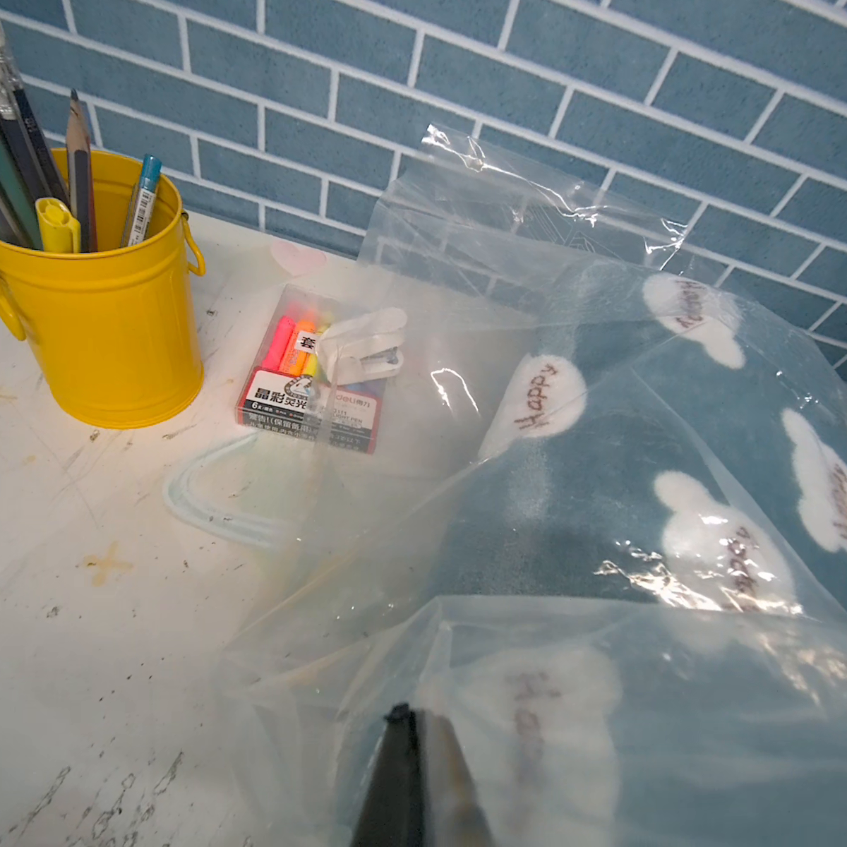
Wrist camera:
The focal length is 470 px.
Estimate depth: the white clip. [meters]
0.357 m

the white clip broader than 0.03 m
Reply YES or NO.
YES

